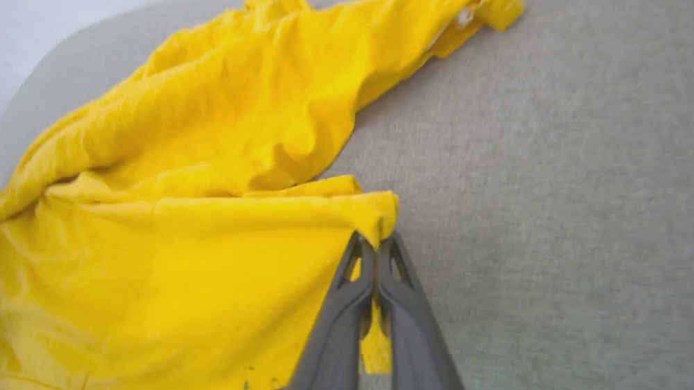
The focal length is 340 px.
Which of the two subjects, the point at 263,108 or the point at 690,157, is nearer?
the point at 690,157

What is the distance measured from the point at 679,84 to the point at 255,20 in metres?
0.255

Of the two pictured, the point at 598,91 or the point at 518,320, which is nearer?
the point at 518,320

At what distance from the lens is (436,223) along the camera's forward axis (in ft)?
0.518

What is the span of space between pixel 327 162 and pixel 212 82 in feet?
0.291

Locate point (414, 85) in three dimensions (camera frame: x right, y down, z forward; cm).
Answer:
(3.9, -6.5, 20.0)

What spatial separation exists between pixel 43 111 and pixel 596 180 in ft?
1.865

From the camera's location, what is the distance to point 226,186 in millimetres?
183

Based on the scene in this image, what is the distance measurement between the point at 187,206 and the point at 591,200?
186 millimetres

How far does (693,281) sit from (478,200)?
84 mm

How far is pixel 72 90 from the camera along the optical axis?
0.426 metres

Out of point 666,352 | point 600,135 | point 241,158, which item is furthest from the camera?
point 241,158

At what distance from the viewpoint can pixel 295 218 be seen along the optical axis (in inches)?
6.04

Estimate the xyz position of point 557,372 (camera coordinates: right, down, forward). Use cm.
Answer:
(7.7, 6.6, 12.0)

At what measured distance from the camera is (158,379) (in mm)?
175

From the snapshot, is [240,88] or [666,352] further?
[240,88]

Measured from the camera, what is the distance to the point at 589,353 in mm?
118

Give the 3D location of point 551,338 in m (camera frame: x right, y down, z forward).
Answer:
(0.077, 0.055, 0.124)

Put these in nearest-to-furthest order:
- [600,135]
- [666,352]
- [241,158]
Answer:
1. [666,352]
2. [600,135]
3. [241,158]

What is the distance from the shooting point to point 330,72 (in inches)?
7.60

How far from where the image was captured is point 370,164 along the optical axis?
186mm

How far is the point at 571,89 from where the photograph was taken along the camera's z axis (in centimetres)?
16.1

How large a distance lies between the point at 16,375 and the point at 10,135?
14.13 inches
